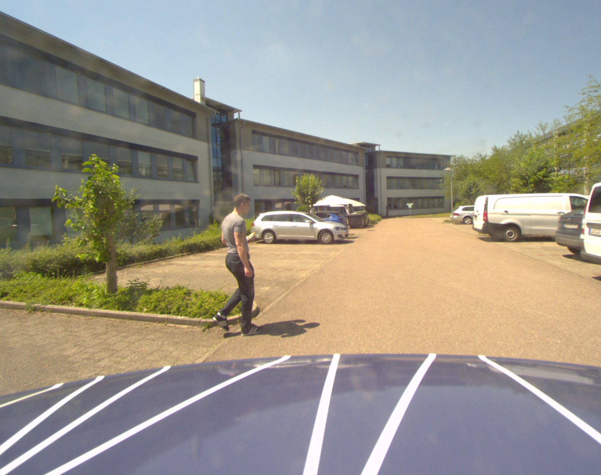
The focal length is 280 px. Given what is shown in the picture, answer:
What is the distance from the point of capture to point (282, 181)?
1144 inches

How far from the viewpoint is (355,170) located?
3707 cm

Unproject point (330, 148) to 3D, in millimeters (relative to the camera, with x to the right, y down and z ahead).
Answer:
(3866, -10904, 33741)

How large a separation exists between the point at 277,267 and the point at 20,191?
11.7 metres

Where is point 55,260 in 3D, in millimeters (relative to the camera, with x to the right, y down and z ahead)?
(-5242, 455, 7016)

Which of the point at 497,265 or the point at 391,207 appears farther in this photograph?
the point at 391,207

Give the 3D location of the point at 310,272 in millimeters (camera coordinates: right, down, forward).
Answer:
(323, 923, 7674)

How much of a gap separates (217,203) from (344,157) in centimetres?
1886

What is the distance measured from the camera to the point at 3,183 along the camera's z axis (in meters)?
12.5

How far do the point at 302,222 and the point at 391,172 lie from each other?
31.5 meters

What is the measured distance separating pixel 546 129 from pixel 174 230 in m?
33.3

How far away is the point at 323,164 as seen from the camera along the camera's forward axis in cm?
3283

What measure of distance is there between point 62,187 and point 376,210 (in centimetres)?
3442

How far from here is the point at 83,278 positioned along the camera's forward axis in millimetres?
7629

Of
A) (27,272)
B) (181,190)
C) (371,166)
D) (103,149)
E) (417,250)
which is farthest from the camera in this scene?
(371,166)

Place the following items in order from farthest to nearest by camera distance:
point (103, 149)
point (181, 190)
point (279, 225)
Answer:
1. point (181, 190)
2. point (103, 149)
3. point (279, 225)

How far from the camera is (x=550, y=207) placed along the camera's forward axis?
9316 millimetres

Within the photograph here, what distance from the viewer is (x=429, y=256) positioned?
29.0 feet

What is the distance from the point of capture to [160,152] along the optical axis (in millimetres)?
18704

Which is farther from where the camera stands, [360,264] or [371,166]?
[371,166]

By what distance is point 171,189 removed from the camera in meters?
19.7

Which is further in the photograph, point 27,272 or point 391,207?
point 391,207

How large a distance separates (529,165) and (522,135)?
20.7m
